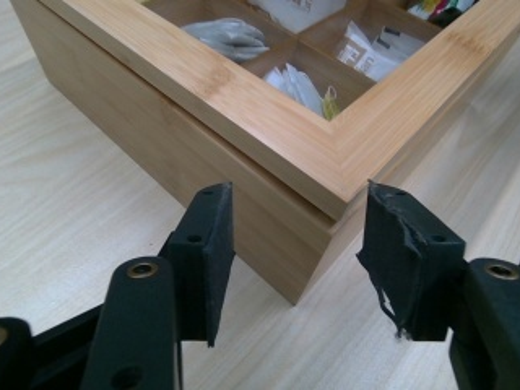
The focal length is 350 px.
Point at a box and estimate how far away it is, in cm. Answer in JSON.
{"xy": [210, 129], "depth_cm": 13.7}
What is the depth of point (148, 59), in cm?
13.5
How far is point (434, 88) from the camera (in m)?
0.137
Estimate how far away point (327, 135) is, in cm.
11.8
